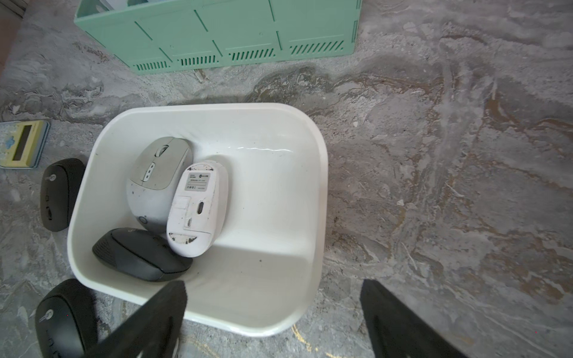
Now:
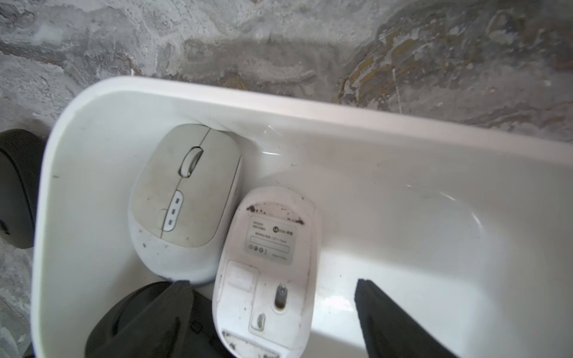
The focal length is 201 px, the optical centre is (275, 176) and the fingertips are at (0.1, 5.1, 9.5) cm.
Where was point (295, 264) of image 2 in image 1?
[208, 189]
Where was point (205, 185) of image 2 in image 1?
[167, 159]
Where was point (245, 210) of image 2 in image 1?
[186, 170]
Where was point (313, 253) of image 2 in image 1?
[217, 182]
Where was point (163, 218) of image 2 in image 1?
[143, 175]
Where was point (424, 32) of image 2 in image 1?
[272, 85]
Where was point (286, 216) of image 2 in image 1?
[205, 168]
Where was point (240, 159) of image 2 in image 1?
[188, 149]
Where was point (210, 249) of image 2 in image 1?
[168, 193]
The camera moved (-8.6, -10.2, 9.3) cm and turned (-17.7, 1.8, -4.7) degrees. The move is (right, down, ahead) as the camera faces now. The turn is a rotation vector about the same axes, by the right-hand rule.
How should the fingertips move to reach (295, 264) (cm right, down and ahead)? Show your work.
In image 1: (208, 189)
Lens distortion: small
Corrected for the turn = (208, 189) rotated by (17.7, -1.8, 4.7) degrees = (200, 120)
Disparity in y = 120 − 264 = -144 px
Pixels from centre = 120 − 176 = -56 px
Depth = (focal length × move down − pixels from centre × move ahead) ÷ disparity = (201 × (-10.2) − (-56) × 9.3) ÷ (-144) = (-2050.2 − (-520.8)) ÷ (-144) = -1529.4 ÷ (-144) = 10.6 cm
Right of the camera ≈ 1.1 cm
Down from the camera ≈ 4.3 cm
From the fingertips = (right, down, depth) − fingertips = (1.1, 4.3, 10.6) − (0.1, 5.1, 9.5) = (1.0, -0.8, 1.1) cm
Between the fingers? maybe
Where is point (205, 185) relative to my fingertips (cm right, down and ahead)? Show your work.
In image 1: (167, 159)
Lens distortion: small
Corrected for the turn = (167, 159) rotated by (17.7, -1.8, 4.7) degrees = (153, 81)
Disparity in y = 81 − 185 = -104 px
Pixels from centre = 81 − 176 = -95 px
Depth = (focal length × move down − pixels from centre × move ahead) ÷ disparity = (201 × (-10.2) − (-95) × 9.3) ÷ (-104) = (-2050.2 − (-883.5)) ÷ (-104) = -1166.7 ÷ (-104) = 11.2 cm
Right of the camera = (x − centre x) × depth ÷ focal length = (205 − 275) × 11.2 ÷ 201 = -3.9 cm
Down from the camera = (y − centre y) × depth ÷ focal length = (185 − 176) × 11.2 ÷ 201 = 0.5 cm
From the fingertips = (right, down, depth) − fingertips = (-3.9, 0.5, 11.2) − (0.1, 5.1, 9.5) = (-4.0, -4.6, 1.7) cm
Between the fingers? no
